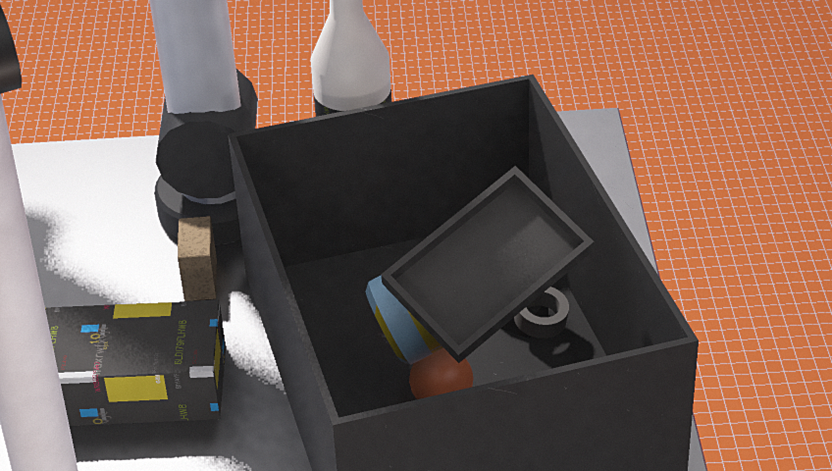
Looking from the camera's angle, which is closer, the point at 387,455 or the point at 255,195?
the point at 387,455

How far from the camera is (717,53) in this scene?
3603 millimetres

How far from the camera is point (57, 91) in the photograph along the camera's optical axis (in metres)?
3.583

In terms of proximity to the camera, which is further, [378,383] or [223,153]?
[223,153]

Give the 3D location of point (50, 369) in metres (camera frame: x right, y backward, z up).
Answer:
(-0.227, -1.101, -0.083)

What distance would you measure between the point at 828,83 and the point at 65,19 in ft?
5.246

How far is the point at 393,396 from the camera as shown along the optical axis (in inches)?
63.47

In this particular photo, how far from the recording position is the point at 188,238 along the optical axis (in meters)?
1.716

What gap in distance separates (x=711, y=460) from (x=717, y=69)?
108.2cm

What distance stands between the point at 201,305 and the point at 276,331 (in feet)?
0.270

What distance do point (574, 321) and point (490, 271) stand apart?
0.192m

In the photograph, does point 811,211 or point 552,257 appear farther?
point 811,211

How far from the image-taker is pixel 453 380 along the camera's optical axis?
5.121 feet

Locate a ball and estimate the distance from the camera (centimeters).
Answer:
[440,375], 155.9 centimeters

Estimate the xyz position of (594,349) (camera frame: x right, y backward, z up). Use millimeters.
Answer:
(165, -1651, -106)

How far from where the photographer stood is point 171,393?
5.183 feet

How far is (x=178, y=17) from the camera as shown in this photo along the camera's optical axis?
65.08 inches

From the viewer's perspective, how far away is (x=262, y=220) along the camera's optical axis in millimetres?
1550
